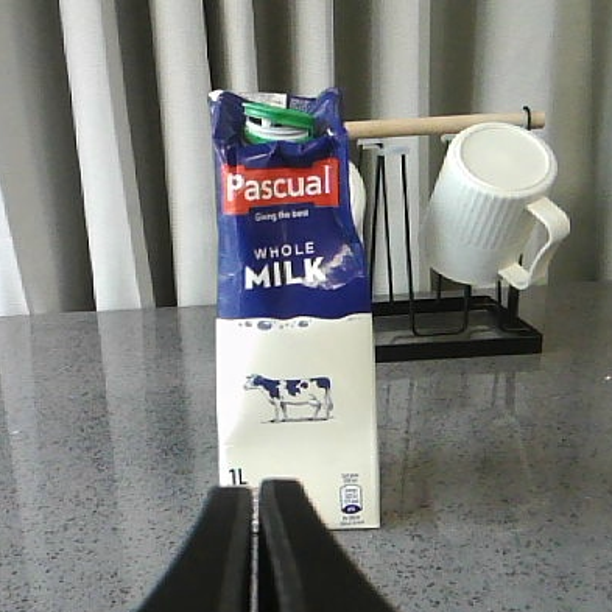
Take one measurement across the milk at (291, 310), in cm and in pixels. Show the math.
Real span ≈ 6.5 cm
Opposite edges: (217, 312), (370, 308)
Span in pixels = √((370 − 217)² + (312 − 308)²) = 153 px
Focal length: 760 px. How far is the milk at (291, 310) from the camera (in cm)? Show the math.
Depth = focal length × real span / span in pixels = 760 × 6.5 / 153 = 32.3 cm
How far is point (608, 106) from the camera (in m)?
0.756
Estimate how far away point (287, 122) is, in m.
0.312
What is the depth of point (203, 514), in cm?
10.1
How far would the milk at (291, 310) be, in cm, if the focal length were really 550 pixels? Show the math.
Depth = focal length × real span / span in pixels = 550 × 6.5 / 153 = 23.4 cm
